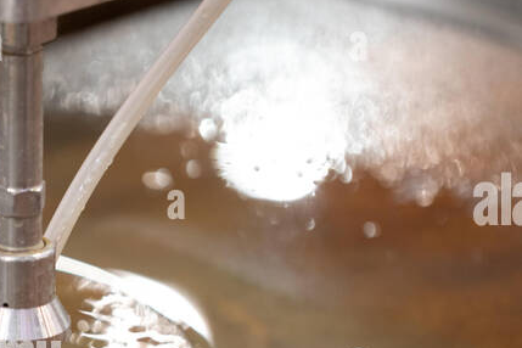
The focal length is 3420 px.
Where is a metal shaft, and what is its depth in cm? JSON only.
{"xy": [20, 135], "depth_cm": 101.4}
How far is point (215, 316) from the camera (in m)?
1.240
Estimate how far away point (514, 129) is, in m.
1.382
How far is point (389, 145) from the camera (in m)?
1.377
